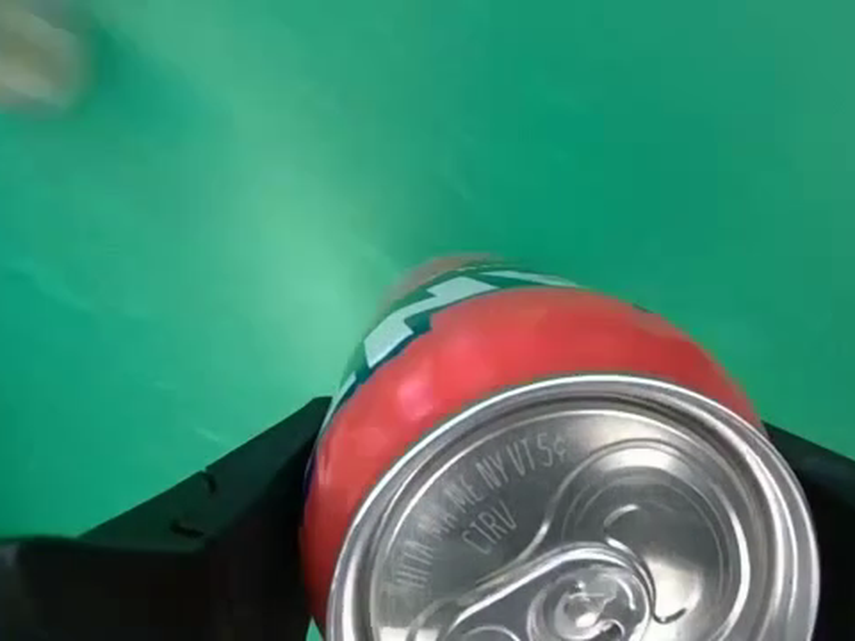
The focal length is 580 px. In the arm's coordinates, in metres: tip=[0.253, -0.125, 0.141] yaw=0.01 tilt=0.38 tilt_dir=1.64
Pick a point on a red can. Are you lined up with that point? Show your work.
Red can: pixel (542, 470)
Going straight down, the gripper lands at: (519, 426)
Gap right in the image ≈ 0.000 m
Gap up in the image ≈ 0.002 m
Image right, in the arm's axes = (cos(yaw), sin(yaw)) = (cos(0.01), sin(0.01)) = (1.000, 0.010)
Image up, in the arm's axes = (-sin(yaw), cos(yaw)) = (-0.010, 1.000)
Move = gap right × image right + gap up × image up = 0.000 × (1.000, 0.010) + 0.002 × (-0.010, 1.000) = (0.000, 0.002) m
New position = tip + move = (0.253, -0.125) + (0.000, 0.002) = (0.253, -0.123) m
Length of the move = √(0.000² + 0.002²) = 0.002 m
Lined up (within 0.02 m)? 0.002 < 0.02, so yes
